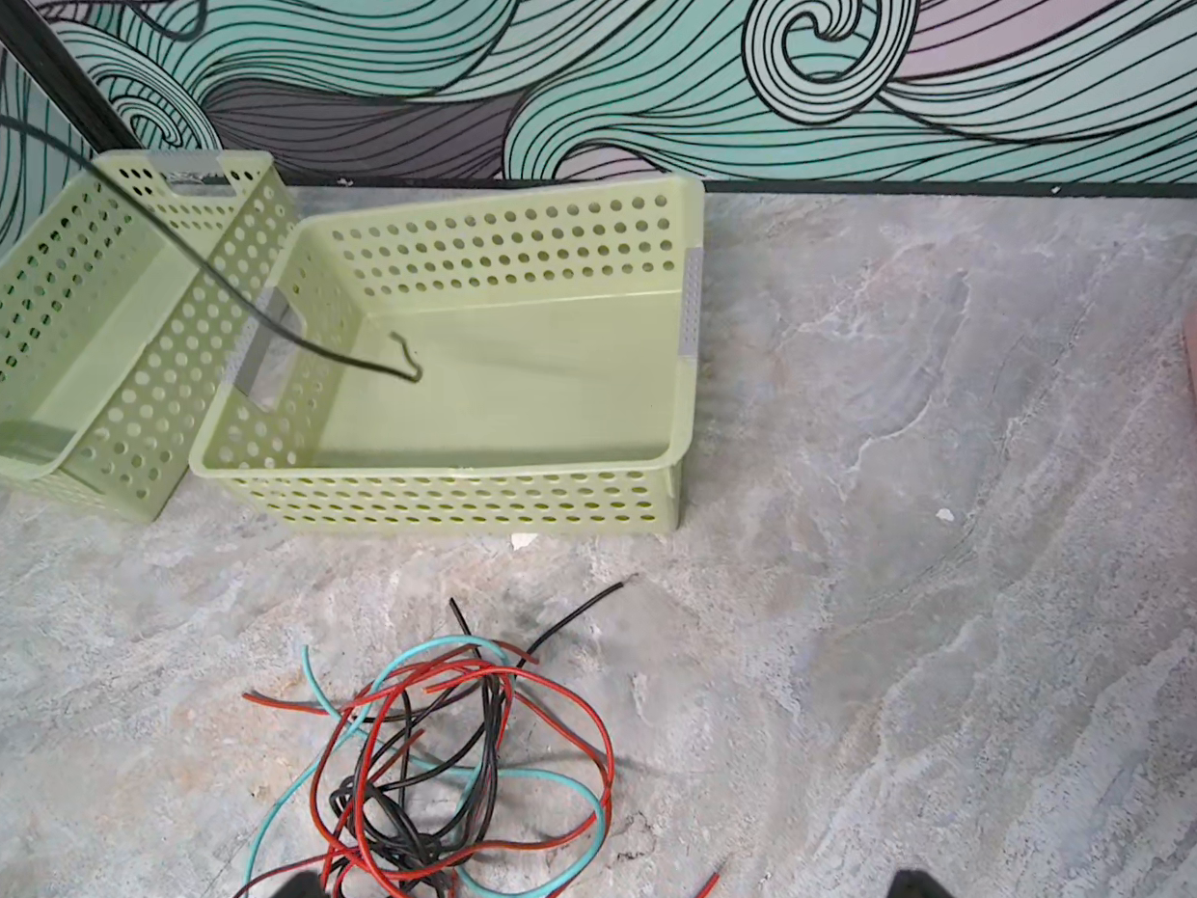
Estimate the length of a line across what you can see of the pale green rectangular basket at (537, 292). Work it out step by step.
Actual span ~ 22.4 cm
Edges: (447, 202), (447, 530)
Apparent span = 530 - 202 = 328 px
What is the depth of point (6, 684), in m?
0.435
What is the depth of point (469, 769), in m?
0.355
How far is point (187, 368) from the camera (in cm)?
49.8
